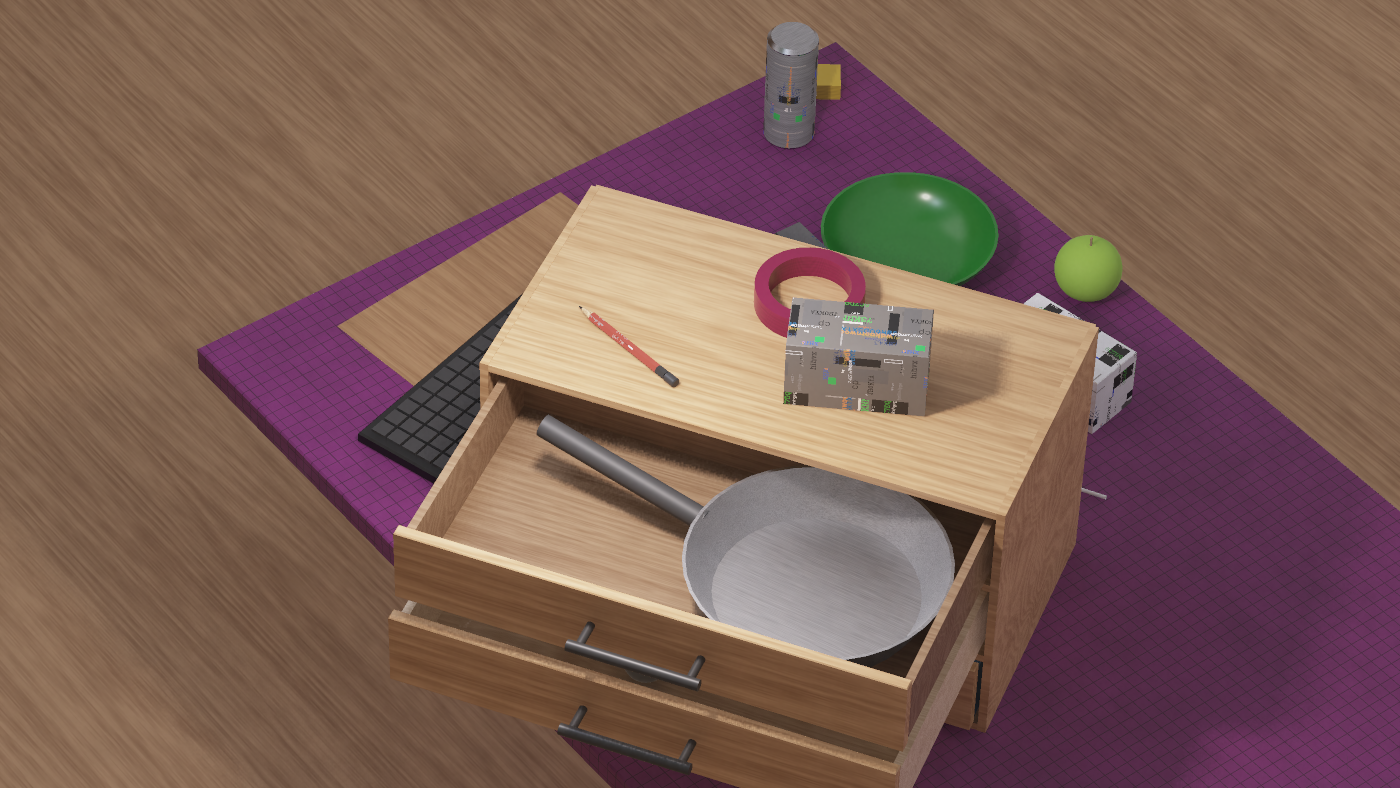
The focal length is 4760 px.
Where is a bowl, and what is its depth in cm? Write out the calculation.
Pixel: (913, 226)
Edge pixels: (833, 199), (996, 244)
Apparent size = sqrt((996 - 833)**2 + (244 - 199)**2) = 169 px
Physical size ~ 17.3 cm
Distance = focal length * physical size / apparent size = 4760 * 17.3 / 169 = 487.3 cm
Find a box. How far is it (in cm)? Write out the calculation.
Pixel: (858, 356)
Edge pixels: (786, 350), (929, 363)
Apparent size = sqrt((929 - 786)**2 + (363 - 350)**2) = 144 px
Physical size ~ 12.6 cm
Distance = focal length * physical size / apparent size = 4760 * 12.6 / 144 = 416.5 cm
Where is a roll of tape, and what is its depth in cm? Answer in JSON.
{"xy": [798, 267], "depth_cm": 437.6}
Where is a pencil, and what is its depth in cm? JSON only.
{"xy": [631, 348], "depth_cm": 429.8}
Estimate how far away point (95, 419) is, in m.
5.54
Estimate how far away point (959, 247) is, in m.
4.83
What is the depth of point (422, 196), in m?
5.83
